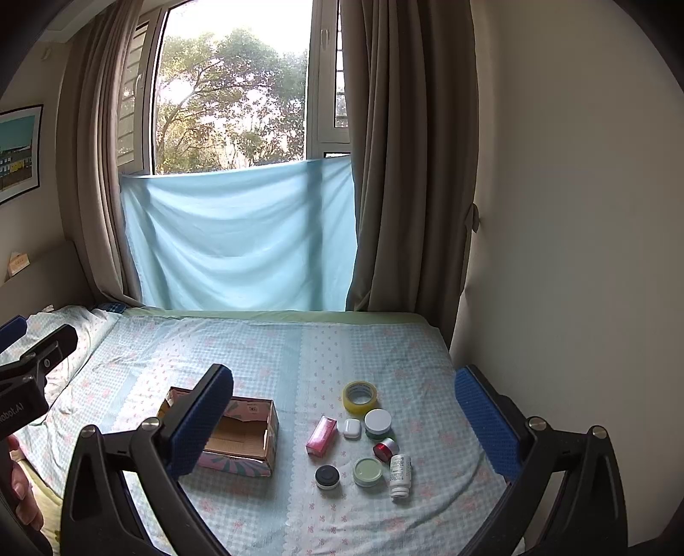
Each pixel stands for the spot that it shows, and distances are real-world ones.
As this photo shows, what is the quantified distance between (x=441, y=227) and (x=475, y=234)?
14.5cm

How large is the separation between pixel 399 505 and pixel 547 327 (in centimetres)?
58.5

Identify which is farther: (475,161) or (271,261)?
(271,261)

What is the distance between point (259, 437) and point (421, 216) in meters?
0.922

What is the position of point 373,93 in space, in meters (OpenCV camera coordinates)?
(0.109, -0.688, 0.706)

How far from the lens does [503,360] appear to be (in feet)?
2.433

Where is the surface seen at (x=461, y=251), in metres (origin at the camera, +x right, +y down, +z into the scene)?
(0.476, -0.165, 0.956)

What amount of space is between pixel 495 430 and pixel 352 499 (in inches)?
22.23

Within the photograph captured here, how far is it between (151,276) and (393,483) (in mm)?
1559

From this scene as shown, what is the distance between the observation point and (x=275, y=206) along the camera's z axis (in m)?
1.121

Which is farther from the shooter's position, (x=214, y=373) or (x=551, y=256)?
(x=551, y=256)

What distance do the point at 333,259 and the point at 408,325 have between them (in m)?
0.479

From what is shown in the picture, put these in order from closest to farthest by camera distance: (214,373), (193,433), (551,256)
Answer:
(193,433) → (214,373) → (551,256)

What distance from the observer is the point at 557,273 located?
0.511 m

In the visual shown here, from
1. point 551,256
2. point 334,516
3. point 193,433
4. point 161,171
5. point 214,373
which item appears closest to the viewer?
point 193,433

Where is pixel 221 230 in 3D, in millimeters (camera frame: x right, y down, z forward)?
(-587, -304, 1157)

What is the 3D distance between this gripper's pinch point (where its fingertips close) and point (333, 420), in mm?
574

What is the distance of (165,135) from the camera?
941 millimetres

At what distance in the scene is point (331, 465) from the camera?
0.541m

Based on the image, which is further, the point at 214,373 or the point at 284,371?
the point at 284,371

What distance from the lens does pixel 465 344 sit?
40.25 inches

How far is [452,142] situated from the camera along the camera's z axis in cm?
81.4

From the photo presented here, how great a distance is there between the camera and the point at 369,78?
28.11 inches

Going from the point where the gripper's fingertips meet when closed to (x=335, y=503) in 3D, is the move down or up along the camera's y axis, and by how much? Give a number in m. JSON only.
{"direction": "down", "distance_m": 0.434}

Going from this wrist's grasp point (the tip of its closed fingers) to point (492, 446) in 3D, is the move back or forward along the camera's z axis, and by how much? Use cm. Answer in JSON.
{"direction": "back", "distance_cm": 5.6}

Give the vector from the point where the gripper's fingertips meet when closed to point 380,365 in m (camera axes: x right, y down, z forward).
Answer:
(0.127, 0.208, 0.716)

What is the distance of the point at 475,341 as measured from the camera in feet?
3.104
